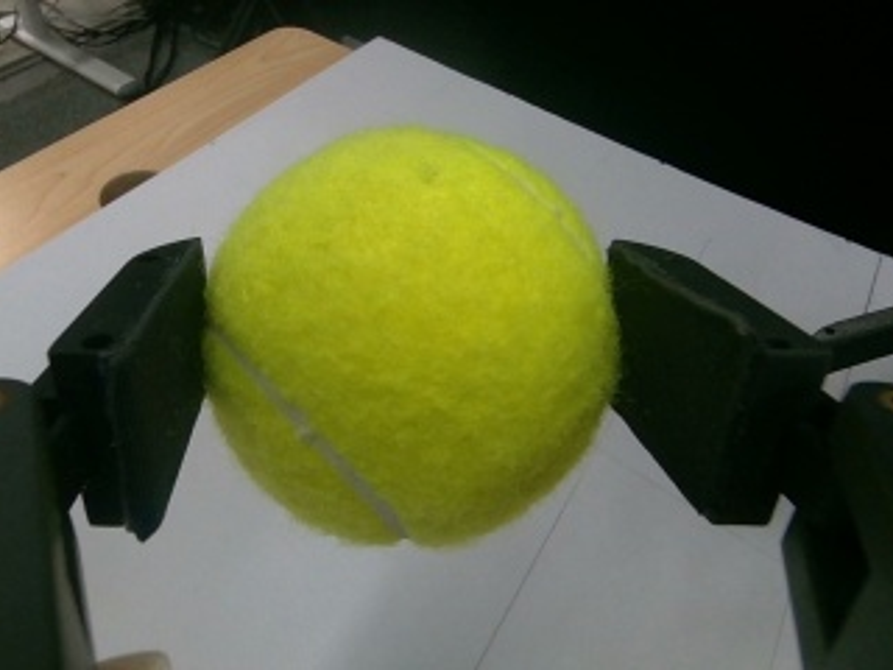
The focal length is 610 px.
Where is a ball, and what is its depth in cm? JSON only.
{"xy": [411, 328], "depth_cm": 6.5}
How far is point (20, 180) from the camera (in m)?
0.401
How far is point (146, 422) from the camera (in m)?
0.078
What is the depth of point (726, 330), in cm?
7.7
